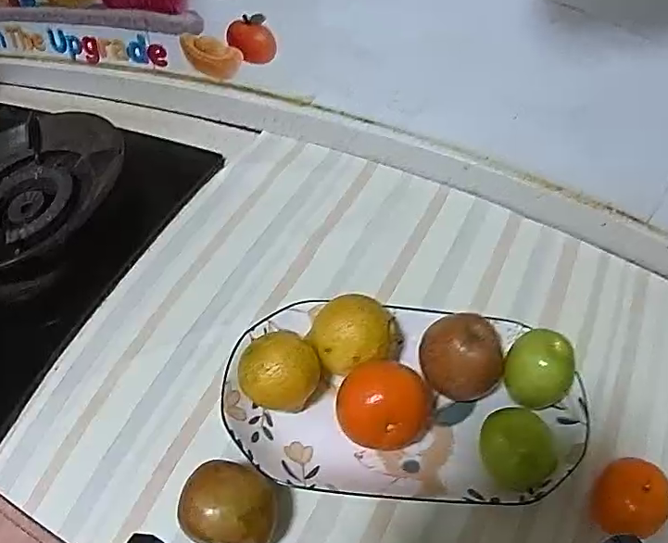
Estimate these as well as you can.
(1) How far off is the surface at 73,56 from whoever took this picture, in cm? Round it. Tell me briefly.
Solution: Maybe 71 cm.
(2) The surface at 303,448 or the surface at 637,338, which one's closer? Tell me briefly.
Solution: The surface at 303,448, it seems.
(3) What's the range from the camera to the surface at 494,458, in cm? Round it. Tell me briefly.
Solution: It's about 36 cm away.
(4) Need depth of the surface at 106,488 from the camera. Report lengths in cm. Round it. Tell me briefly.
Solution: Roughly 39 cm.
